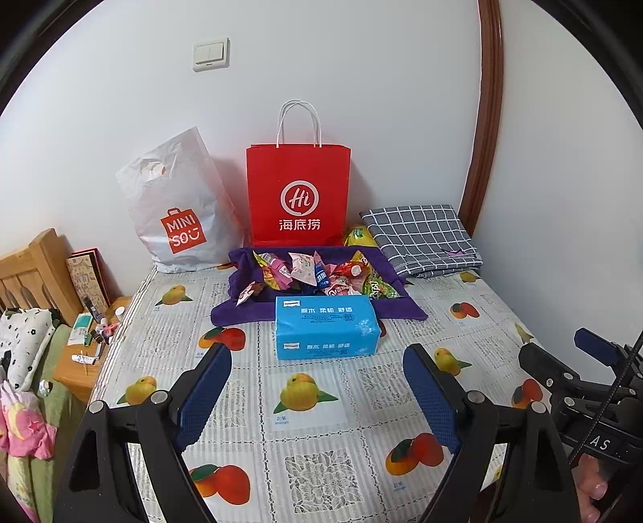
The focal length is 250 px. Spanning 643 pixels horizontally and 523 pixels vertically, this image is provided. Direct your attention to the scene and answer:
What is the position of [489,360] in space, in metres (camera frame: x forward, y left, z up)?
(0.351, -0.313, -0.148)

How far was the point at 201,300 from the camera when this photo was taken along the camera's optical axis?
1.509 ft

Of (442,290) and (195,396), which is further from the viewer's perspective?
(442,290)

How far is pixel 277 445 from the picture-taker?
0.247 meters

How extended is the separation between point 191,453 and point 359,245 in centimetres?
55.4

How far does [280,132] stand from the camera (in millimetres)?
517

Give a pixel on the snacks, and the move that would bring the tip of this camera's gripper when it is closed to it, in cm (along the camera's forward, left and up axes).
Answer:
(321,275), offset (33.6, -1.0, 4.1)

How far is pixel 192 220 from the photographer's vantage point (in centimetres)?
47.1

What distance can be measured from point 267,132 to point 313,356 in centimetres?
50.5

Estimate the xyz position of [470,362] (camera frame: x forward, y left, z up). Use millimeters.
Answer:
(352, -269, -144)

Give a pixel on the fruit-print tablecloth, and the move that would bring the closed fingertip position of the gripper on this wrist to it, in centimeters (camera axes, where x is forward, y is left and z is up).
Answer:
(313, 441), offset (12.4, 0.3, -16.3)

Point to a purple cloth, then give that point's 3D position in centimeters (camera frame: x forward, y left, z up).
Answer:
[241,312], at (40.5, 12.8, -5.7)

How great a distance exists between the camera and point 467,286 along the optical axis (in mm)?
541

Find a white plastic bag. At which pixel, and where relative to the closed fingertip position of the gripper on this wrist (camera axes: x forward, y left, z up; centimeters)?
[177,209], offset (31.1, 29.0, 18.0)

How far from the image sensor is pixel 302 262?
451 mm

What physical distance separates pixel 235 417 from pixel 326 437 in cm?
11.8

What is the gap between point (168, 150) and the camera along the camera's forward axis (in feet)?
1.142

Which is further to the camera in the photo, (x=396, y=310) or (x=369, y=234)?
(x=369, y=234)

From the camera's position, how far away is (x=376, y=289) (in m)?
0.445

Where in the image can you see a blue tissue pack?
(327, 326)

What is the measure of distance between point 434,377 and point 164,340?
42.5 cm

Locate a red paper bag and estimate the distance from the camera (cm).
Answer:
[297,193], 51.7 cm

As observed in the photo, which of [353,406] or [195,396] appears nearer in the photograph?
[195,396]
